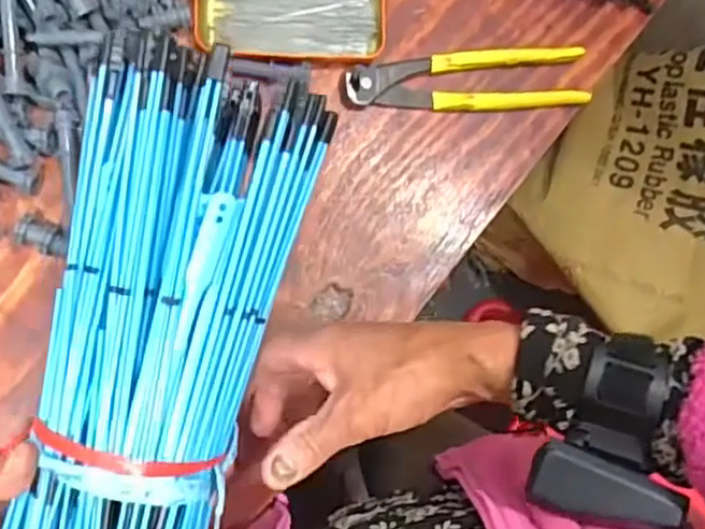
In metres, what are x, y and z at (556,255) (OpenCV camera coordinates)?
(0.327, -0.015, 1.159)

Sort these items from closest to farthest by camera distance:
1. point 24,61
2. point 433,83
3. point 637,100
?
point 24,61 → point 433,83 → point 637,100

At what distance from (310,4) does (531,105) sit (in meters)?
0.202

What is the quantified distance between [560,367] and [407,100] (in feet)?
1.051

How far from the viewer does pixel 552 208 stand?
117.3 cm

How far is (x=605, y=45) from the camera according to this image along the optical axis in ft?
2.094

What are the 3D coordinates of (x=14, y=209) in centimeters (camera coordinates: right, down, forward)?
(-25.0, -4.1, 55.7)

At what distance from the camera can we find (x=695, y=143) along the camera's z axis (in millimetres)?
1092

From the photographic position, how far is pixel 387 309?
58.7 centimetres

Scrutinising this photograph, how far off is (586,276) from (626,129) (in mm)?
262

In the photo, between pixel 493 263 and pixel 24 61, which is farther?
pixel 493 263

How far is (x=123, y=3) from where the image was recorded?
55.9 cm

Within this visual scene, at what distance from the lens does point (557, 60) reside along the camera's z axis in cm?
62.0

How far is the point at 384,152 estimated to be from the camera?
0.596m

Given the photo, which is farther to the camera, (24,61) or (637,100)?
(637,100)

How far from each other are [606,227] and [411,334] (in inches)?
32.26

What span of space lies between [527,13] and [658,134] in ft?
1.980

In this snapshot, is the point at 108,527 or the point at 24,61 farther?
the point at 24,61

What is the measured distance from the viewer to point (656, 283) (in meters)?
1.097

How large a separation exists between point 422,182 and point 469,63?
4.22 inches

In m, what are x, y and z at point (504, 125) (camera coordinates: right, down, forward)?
(0.129, -0.118, 0.613)

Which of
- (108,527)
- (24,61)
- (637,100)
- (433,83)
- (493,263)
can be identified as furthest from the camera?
(493,263)

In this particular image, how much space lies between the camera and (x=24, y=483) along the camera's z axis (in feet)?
1.188
